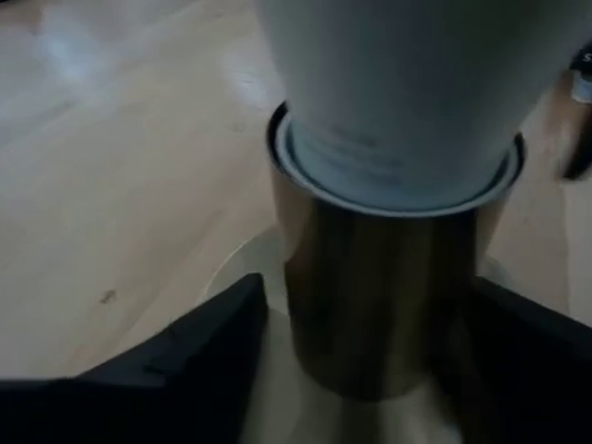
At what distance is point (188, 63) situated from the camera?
27.5 centimetres

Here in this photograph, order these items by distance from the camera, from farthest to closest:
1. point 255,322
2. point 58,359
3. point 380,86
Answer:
point 58,359
point 255,322
point 380,86

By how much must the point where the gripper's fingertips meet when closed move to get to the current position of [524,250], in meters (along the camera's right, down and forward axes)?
(0.068, -0.009, 0.035)

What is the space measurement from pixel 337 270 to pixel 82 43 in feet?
1.04

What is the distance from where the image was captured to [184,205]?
0.18 metres

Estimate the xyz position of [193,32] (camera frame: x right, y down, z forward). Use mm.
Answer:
(-79, -146, 314)

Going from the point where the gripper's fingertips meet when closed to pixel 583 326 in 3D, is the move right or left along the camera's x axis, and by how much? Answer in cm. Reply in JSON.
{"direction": "right", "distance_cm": 3.6}

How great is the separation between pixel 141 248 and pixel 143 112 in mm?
103

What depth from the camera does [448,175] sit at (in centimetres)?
6.0

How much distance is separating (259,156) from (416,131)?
151 millimetres

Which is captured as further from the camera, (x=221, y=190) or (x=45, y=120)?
(x=45, y=120)

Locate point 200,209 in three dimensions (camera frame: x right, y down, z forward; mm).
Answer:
(-41, -6, 175)

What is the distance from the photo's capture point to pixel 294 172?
6.9 cm

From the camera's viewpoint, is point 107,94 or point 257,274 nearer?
point 257,274

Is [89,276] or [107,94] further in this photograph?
[107,94]

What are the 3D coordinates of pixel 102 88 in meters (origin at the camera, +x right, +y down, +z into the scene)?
(-0.119, -0.083, 0.255)

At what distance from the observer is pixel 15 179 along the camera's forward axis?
19.7 cm

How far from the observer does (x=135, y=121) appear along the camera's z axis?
22.5 cm

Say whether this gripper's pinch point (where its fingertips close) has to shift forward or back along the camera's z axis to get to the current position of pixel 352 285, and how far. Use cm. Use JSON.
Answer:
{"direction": "back", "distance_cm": 3.2}

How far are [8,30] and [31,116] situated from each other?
0.512 feet

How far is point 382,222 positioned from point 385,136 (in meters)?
0.01

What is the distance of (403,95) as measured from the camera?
0.05 m

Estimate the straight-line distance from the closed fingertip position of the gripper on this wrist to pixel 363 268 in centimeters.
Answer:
3.9

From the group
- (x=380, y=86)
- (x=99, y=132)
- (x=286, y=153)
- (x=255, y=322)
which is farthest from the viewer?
(x=99, y=132)

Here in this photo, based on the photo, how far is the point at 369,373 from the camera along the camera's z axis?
0.10 metres

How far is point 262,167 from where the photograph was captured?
19.2cm

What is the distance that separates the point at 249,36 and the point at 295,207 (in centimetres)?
27.3
